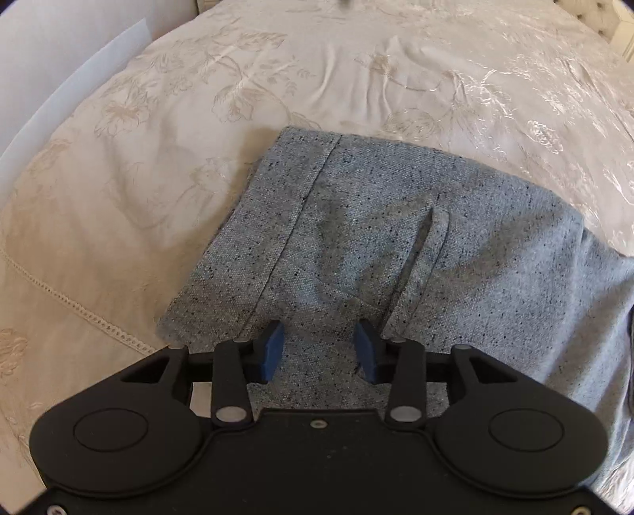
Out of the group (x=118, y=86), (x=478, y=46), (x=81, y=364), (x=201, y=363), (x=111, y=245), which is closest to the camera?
(x=201, y=363)

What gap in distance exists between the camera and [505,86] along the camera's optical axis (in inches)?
10.39

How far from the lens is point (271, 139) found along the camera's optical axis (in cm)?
19.2

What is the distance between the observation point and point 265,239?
0.152 metres

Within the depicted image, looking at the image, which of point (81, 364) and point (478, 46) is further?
point (478, 46)

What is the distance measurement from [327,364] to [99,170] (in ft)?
0.722

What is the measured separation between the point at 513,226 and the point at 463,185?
0.040 metres

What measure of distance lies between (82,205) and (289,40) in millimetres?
258

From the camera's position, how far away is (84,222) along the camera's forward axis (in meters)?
0.162

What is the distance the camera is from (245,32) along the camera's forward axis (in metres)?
0.260

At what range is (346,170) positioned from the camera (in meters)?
0.161

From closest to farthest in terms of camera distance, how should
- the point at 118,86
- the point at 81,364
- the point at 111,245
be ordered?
1. the point at 81,364
2. the point at 111,245
3. the point at 118,86

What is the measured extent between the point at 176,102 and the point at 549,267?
30.6cm

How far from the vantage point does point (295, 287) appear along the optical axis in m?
0.143

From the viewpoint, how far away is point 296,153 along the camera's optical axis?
0.553ft

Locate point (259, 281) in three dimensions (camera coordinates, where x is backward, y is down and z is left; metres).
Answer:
(-0.142, 0.011, 0.029)

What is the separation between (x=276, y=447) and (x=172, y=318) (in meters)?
0.115

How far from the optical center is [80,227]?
0.160 meters

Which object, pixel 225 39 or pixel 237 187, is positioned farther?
pixel 225 39

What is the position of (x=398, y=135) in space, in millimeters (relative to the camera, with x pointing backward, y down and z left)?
(-207, -95, -61)

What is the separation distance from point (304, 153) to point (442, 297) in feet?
0.367

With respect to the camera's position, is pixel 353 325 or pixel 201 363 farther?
pixel 353 325

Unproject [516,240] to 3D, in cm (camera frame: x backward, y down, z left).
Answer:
(-14.5, -1.1, -11.5)
